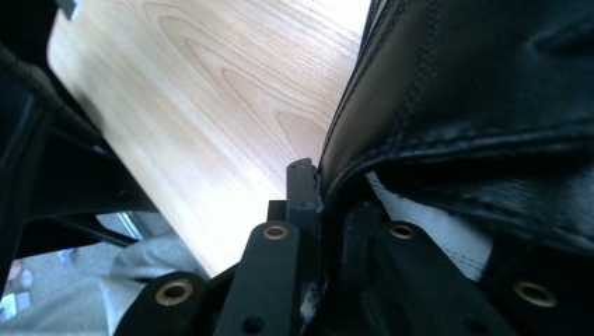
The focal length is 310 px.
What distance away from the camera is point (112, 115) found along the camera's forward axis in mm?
288

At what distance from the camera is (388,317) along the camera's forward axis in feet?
0.210

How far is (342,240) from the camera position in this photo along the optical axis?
83 mm

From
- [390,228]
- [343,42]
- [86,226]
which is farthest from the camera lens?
[86,226]

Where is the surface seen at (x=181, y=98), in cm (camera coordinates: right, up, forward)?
(-9.0, 5.5, 23.9)

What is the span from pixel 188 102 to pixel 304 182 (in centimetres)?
17.7

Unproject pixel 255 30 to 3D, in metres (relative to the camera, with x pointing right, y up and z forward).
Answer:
(-0.027, 0.093, 0.202)

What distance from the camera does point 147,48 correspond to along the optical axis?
0.854ft

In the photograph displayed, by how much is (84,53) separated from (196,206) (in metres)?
0.221

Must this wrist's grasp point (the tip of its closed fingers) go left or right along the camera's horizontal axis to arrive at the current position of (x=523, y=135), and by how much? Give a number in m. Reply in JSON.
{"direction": "right", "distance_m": 0.029}

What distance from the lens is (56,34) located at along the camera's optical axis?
0.342m

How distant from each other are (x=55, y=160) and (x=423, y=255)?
0.347m

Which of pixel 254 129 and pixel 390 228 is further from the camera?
pixel 254 129

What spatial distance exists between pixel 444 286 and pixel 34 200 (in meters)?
0.367

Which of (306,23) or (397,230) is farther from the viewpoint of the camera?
(306,23)

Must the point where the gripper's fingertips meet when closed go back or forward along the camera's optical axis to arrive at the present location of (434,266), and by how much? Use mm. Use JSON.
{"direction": "back", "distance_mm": 51}

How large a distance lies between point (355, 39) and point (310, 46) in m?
0.028

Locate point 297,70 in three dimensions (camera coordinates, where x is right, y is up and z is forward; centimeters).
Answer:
(0.1, 6.0, 18.6)

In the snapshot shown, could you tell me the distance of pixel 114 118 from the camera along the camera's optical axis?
286 mm

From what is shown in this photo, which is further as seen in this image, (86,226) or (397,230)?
(86,226)

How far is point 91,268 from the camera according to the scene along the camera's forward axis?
1423 mm

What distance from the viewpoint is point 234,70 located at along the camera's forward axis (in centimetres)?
21.2

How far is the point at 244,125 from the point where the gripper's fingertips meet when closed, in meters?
0.111

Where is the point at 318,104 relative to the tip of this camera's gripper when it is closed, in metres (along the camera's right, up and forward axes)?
(0.005, 0.046, 0.067)

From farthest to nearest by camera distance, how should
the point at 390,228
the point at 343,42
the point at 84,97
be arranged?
1. the point at 84,97
2. the point at 343,42
3. the point at 390,228

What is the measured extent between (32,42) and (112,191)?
19.0 cm

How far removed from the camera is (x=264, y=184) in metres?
0.199
